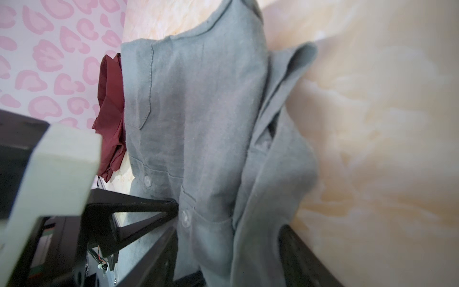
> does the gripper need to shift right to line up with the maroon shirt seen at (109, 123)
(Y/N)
N
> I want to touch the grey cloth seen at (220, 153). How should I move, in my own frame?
Left 3 millimeters, up 41 millimeters, forward 19 millimeters
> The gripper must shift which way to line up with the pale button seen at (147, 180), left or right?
Left
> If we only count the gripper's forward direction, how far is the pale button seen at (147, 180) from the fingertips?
92 millimeters
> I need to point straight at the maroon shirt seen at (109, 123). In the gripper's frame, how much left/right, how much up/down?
Left 287 millimeters, down 46 millimeters
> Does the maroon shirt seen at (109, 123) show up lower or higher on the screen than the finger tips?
Higher
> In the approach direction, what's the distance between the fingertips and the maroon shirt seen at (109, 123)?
314 millimeters
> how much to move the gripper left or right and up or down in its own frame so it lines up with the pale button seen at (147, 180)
Left 94 millimeters, down 35 millimeters
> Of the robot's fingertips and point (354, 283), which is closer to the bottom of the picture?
Point (354, 283)
